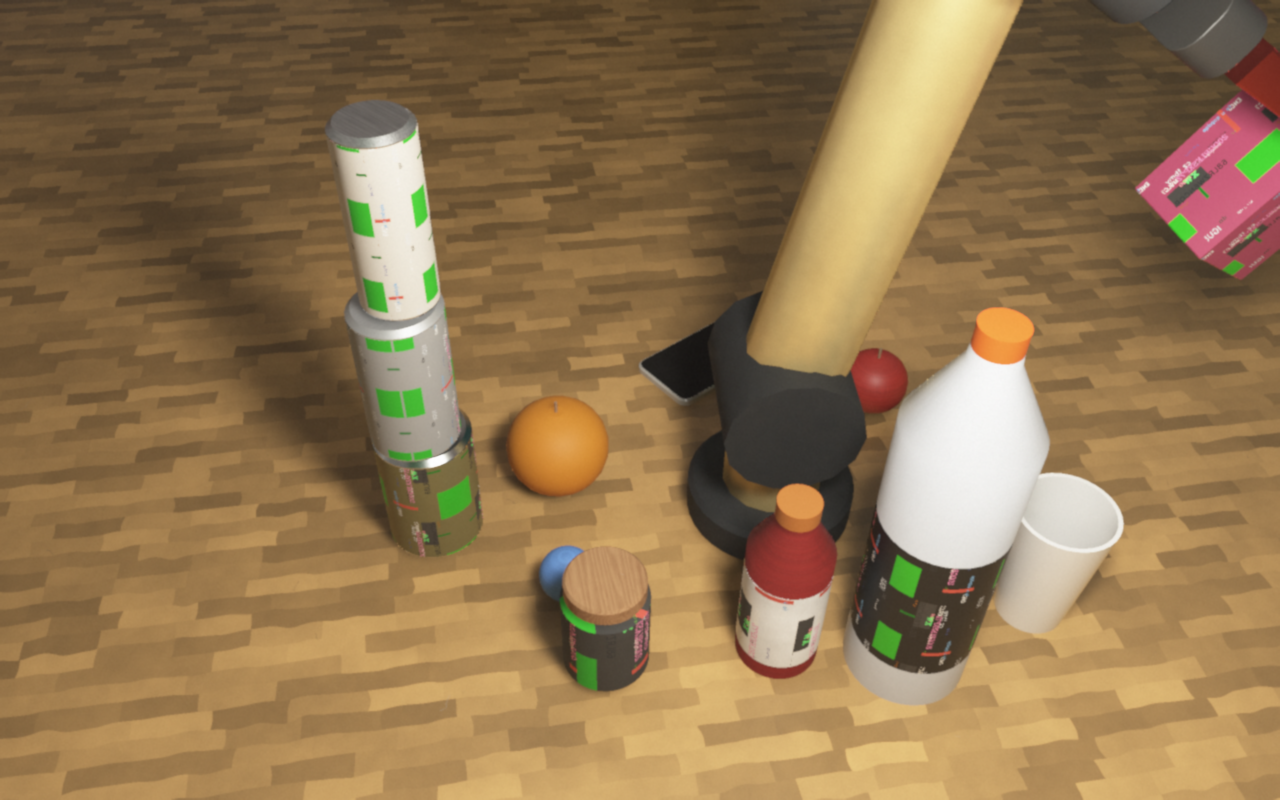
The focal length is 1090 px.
* **the cup at pixel (x=1049, y=566) z distance from camera:** 29.7 inches
* **the bottle at pixel (x=946, y=516) camera distance:** 25.1 inches
* **the surface at (x=967, y=399) distance from lens:** 23.9 inches
